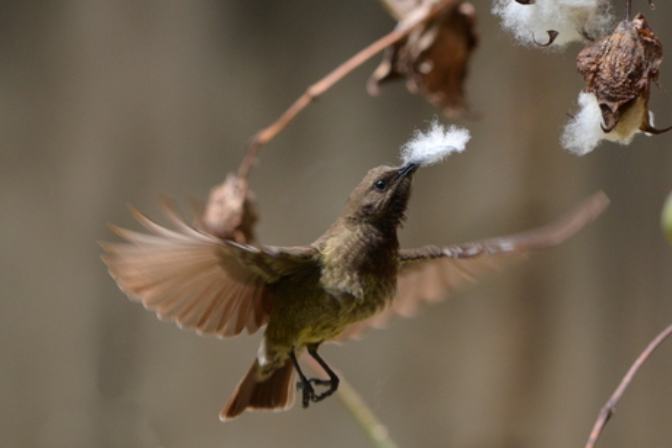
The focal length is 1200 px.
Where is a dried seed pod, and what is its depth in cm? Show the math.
Position in the image: (230, 212)
Edge pixels: (227, 238), (234, 174)
Span in pixels = √((234 − 227)² + (238 − 174)²) = 64 px
Real span ≈ 1.8 cm
Depth = focal length × real span / span in pixels = 1200 × 1.8 / 64 = 33.8 cm
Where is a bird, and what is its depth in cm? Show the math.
Position in the image: (311, 276)
Edge pixels: (145, 307), (605, 206)
Span in pixels = √((605 − 145)² + (307 − 206)²) = 471 px
Real span ≈ 11.2 cm
Depth = focal length × real span / span in pixels = 1200 × 11.2 / 471 = 28.5 cm
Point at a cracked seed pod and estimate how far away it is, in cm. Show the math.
Position in the image: (623, 75)
Edge pixels: (620, 133), (625, 21)
Span in pixels = √((625 − 620)² + (133 − 21)²) = 112 px
Real span ≈ 2.2 cm
Depth = focal length × real span / span in pixels = 1200 × 2.2 / 112 = 23.6 cm
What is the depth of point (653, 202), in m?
0.41
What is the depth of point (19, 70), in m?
0.43
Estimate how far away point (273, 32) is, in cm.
42.9
